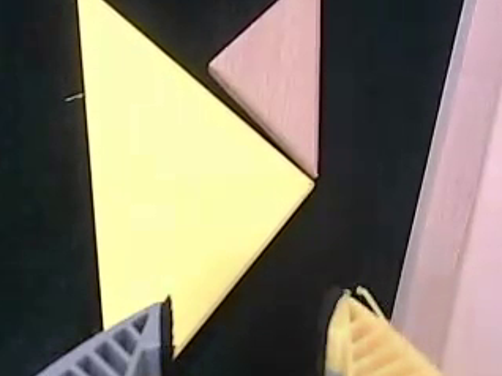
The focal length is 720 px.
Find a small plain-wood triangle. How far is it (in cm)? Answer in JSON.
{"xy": [269, 67], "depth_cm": 16.4}
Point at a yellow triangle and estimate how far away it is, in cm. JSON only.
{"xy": [191, 193], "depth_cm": 15.7}
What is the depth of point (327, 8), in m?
0.168
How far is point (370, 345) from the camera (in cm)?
12.1
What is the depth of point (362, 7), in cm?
16.8
